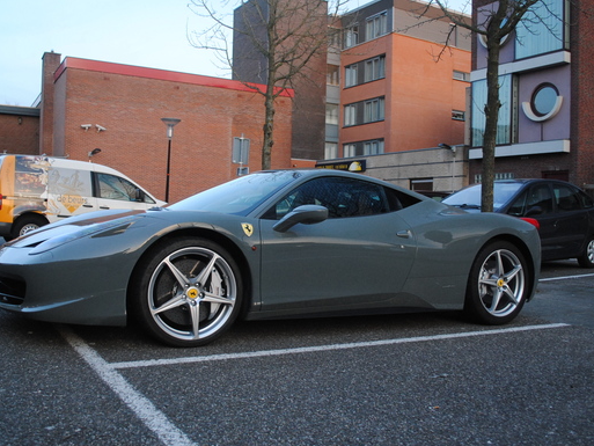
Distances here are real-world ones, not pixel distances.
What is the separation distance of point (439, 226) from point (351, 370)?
71.8 inches

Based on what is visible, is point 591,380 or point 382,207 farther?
point 382,207

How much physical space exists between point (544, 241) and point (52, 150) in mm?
28741

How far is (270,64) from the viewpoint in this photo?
54.3ft

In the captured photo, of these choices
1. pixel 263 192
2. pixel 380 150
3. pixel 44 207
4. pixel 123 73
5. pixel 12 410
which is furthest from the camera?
pixel 380 150

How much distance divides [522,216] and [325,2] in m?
11.0

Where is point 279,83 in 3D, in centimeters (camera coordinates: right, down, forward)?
(-94, -748, 3125)

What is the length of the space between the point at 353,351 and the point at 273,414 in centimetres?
135

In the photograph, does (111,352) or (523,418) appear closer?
(523,418)

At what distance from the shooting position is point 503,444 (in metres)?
2.47

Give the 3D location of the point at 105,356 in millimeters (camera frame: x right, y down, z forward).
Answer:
(-1141, 795, 3431)

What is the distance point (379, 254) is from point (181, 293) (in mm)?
1552

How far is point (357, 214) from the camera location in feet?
14.8

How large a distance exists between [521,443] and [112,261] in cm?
240

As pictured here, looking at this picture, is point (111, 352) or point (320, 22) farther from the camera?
point (320, 22)

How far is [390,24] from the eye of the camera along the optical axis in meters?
38.7

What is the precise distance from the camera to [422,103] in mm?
38880

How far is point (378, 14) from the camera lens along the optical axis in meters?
39.7

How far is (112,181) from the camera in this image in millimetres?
11782

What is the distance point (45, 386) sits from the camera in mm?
2813

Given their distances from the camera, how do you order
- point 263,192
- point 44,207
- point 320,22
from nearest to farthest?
point 263,192 → point 44,207 → point 320,22

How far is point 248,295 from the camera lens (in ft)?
12.9

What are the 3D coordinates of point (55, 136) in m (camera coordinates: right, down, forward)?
(-13.05, -4.68, 30.82)
